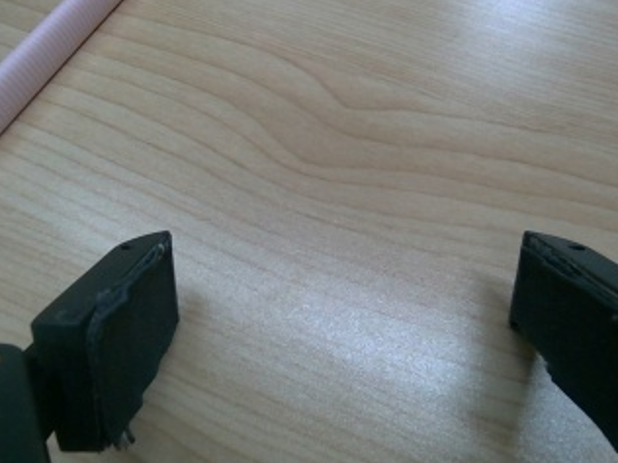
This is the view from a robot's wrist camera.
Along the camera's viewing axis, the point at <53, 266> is 11 centimeters out.
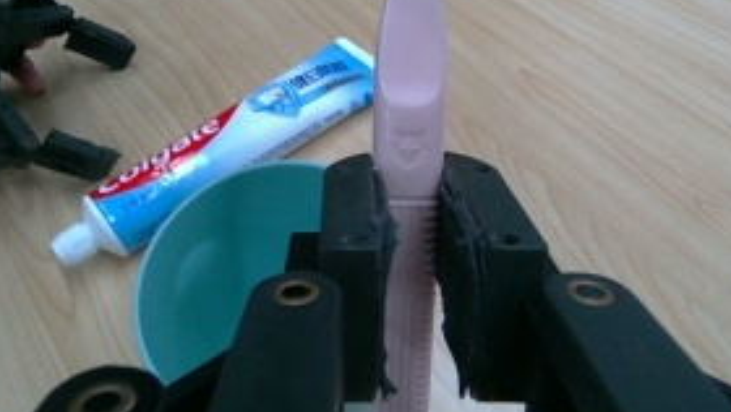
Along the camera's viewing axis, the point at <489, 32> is 38 centimeters out.
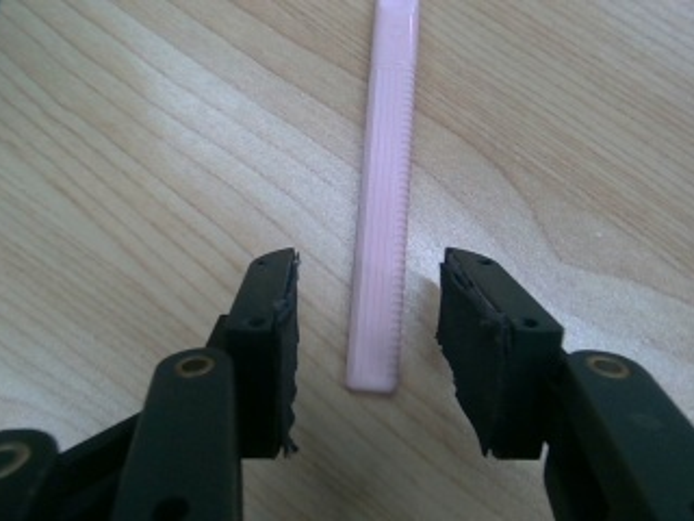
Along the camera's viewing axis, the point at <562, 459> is 7 centimeters out.
